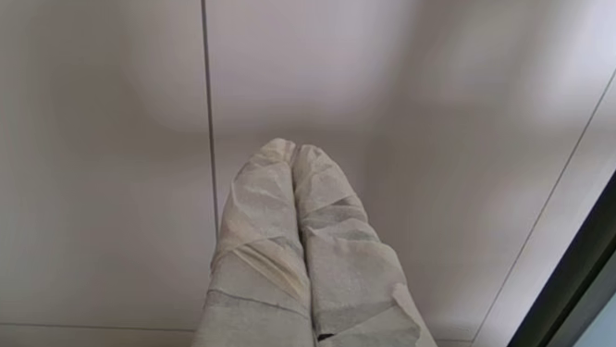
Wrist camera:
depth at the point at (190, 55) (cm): 68.7
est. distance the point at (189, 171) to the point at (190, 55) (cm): 18.8
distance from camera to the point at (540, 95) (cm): 75.7
